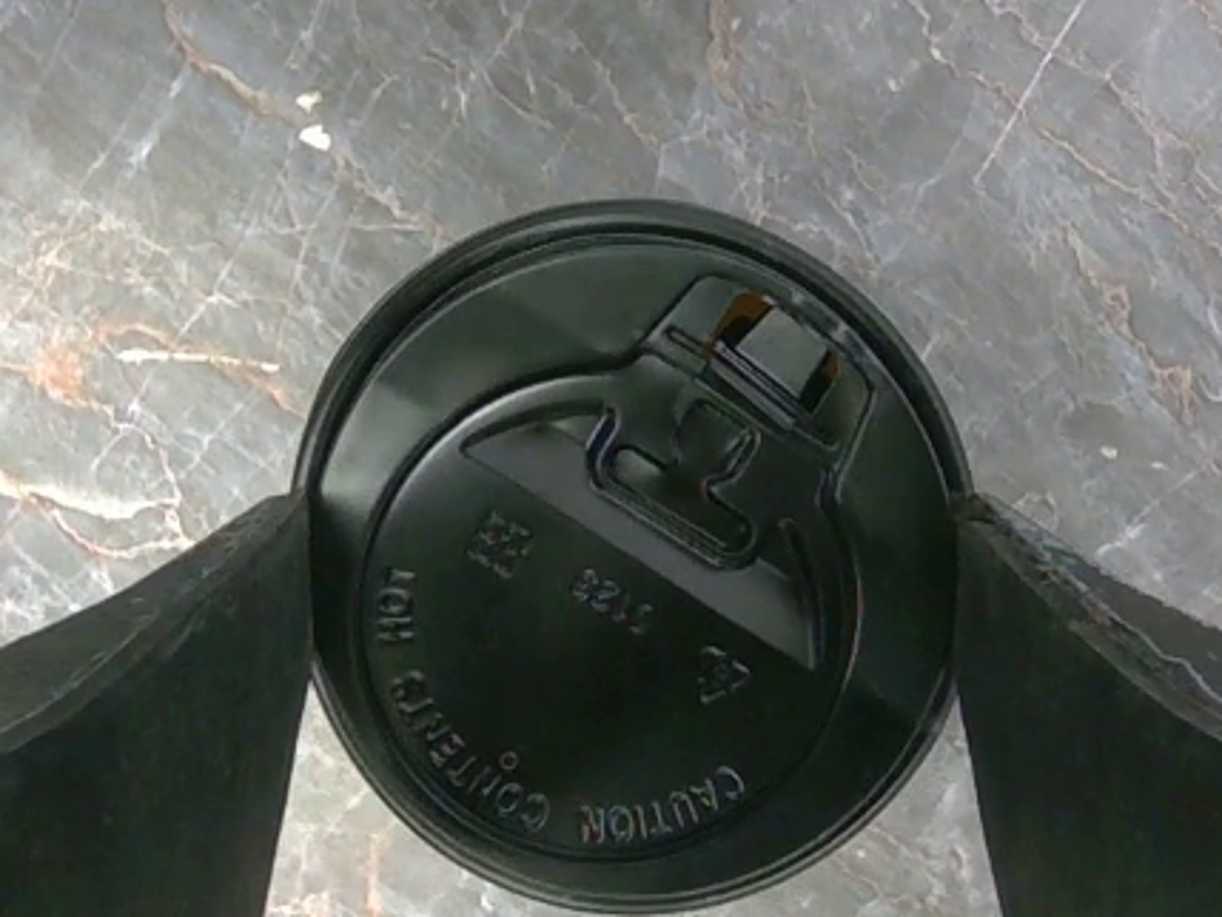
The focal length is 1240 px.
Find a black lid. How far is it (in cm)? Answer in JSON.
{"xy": [636, 471], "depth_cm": 14.5}
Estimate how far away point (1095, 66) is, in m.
0.27
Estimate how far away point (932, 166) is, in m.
0.27
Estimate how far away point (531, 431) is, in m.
0.14
